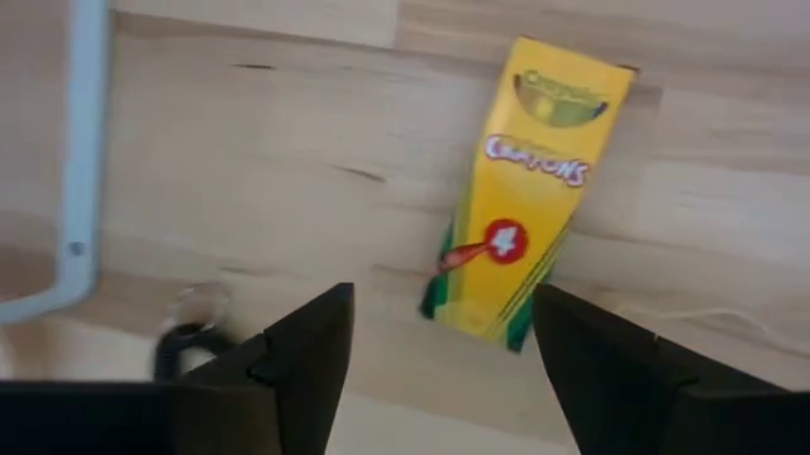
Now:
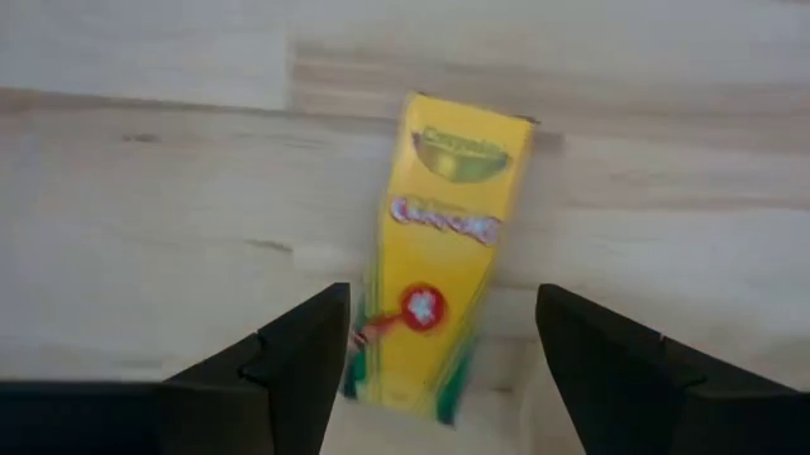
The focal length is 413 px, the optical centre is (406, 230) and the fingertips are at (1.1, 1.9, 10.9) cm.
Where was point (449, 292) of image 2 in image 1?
[533, 229]
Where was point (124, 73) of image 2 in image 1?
[246, 5]
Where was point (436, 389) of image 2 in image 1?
[509, 318]
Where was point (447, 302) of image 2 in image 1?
[530, 239]
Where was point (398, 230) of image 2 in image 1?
[490, 168]
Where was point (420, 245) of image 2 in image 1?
[510, 183]
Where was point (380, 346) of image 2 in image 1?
[462, 275]
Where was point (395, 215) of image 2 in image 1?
[489, 154]
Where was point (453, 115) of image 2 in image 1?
[556, 60]
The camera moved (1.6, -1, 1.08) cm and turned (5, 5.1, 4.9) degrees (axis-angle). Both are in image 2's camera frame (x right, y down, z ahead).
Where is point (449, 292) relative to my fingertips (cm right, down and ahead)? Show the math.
Same point in image 1: (533, 229)
Lens distortion: small
Corrected for the turn = (533, 229) rotated by (-5, -5.1, -4.9) degrees = (495, 256)
Parallax in x = 495 - 449 = 46 px
Pixels from centre = 495 - 406 = 89 px
Depth = (focal length · move right - pixels from centre · move ahead) / parallax = (413 · 1.6 - 89 · 1.08) / 46 = (660.8 - 96.12) / 46 = 564.68 / 46 = 12.3 cm
Right of the camera = (x - centre x) · depth / focal length = (449 - 406) · 12.3 / 413 = 1.3 cm
Down from the camera = (y - centre y) · depth / focal length = (292 - 230) · 12.3 / 413 = 1.8 cm
From the fingertips = (right, down, depth) - fingertips = (1.3, 1.8, 12.3) - (1.1, 1.9, 10.9) = (0.2, -0.1, 1.4) cm
If I closed now, would that point be between the fingertips? maybe
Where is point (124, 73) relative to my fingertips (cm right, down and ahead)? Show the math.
Same point in image 1: (246, 5)
Lens distortion: small
Corrected for the turn = (246, 5) rotated by (-5, -5.1, -4.9) degrees = (192, 57)
Parallax in x = 192 - 124 = 68 px
Pixels from centre = 192 - 406 = -214 px
Depth = (focal length · move right - pixels from centre · move ahead) / parallax = (413 · 1.6 - (-214) · 1.08) / 68 = (660.8 - (-231.12)) / 68 = 891.92 / 68 = 13.1 cm
Right of the camera ≈ -9.1 cm
Down from the camera ≈ -5.0 cm
From the fingertips = (right, down, depth) - fingertips = (-9.1, -5.0, 13.1) - (1.1, 1.9, 10.9) = (-10.2, -6.9, 2.2) cm
If I closed now, would that point be between the fingertips? no
